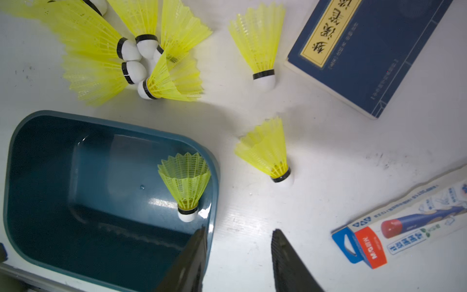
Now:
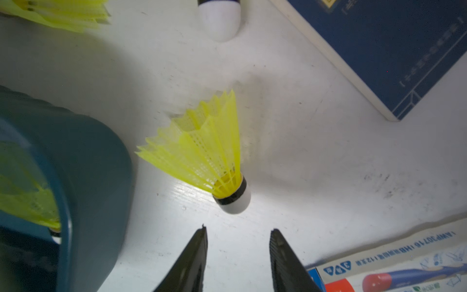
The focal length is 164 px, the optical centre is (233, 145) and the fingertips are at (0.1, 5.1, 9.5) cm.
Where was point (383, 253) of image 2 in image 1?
[392, 207]
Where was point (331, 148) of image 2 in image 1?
[339, 142]
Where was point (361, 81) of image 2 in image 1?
[348, 100]
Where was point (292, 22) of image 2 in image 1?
[302, 76]
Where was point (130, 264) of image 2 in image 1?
[216, 240]
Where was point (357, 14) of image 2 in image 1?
[338, 67]
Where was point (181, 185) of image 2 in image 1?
[248, 178]
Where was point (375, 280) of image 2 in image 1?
[390, 226]
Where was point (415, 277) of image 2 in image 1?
[419, 220]
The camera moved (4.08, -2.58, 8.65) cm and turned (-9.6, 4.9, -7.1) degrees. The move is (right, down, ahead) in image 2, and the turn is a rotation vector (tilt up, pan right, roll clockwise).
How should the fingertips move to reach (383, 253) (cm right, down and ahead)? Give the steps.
Same point in image 1: (392, 207)
Lens distortion: small
Corrected for the turn = (392, 207) rotated by (9.6, -4.9, 7.1) degrees = (354, 190)
Shift in y = 190 - 253 = -63 px
Pixels from centre = 190 - 145 = 45 px
Depth = (focal length · move down - pixels from centre · move ahead) / shift = (164 · (-2.58) - 45 · 8.65) / (-63) = (-423.12 - 389.25) / (-63) = -812.37 / (-63) = 12.9 cm
Right of the camera ≈ 11.9 cm
Down from the camera ≈ 8.0 cm
Offset = (right, down, depth) - fingertips = (11.9, 8.0, 12.9) - (0.1, 5.1, 9.5) = (11.8, 2.9, 3.4) cm
Between the fingers? no
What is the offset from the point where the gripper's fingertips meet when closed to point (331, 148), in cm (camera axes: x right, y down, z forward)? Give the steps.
Same point in image 1: (339, 142)
Lens distortion: small
Corrected for the turn = (339, 142) rotated by (9.6, -4.9, 7.1) degrees = (322, 127)
Shift in y = 127 - 148 = -21 px
Pixels from centre = 127 - 145 = -18 px
Depth = (focal length · move down - pixels from centre · move ahead) / shift = (164 · (-2.58) - (-18) · 8.65) / (-21) = (-423.12 - (-155.7)) / (-21) = -267.42 / (-21) = 12.7 cm
Right of the camera = (x - centre x) · depth / focal length = (331 - 233) · 12.7 / 164 = 7.6 cm
Down from the camera = (y - centre y) · depth / focal length = (148 - 145) · 12.7 / 164 = 0.2 cm
Offset = (right, down, depth) - fingertips = (7.6, 0.2, 12.7) - (0.1, 5.1, 9.5) = (7.5, -4.9, 3.2) cm
Between the fingers? no
